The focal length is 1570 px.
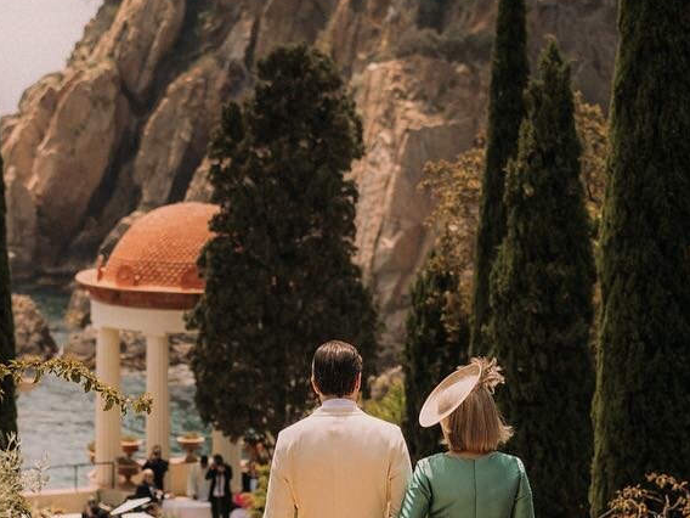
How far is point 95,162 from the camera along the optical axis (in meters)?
65.2

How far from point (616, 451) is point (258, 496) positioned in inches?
402

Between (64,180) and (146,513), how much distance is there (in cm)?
4635

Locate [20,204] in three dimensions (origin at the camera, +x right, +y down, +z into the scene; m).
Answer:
(-13.63, -2.27, 65.67)

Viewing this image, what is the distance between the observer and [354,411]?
596cm

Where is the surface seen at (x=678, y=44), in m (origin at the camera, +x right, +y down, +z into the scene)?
(3.37, -2.17, 15.88)

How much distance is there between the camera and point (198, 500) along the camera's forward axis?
95.6ft

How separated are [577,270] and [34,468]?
497 inches

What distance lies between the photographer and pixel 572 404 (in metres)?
19.1

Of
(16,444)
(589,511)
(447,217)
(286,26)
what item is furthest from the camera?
(286,26)

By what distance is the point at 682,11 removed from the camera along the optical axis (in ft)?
52.1

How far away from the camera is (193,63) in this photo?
6467cm

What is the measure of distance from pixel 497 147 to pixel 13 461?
609 inches

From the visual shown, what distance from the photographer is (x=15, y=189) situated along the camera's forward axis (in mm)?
65859

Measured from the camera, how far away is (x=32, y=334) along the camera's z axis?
54.6 meters

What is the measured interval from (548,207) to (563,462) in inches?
122

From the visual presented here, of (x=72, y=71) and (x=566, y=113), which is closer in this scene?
(x=566, y=113)

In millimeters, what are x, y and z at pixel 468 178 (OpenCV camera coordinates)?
(2084, -1365, 26517)

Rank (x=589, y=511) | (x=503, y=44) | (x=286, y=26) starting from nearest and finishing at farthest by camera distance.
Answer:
(x=589, y=511) → (x=503, y=44) → (x=286, y=26)

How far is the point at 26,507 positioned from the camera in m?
7.41

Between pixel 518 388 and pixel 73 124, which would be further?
pixel 73 124

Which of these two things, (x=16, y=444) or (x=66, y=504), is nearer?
(x=16, y=444)

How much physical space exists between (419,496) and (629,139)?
1060 centimetres
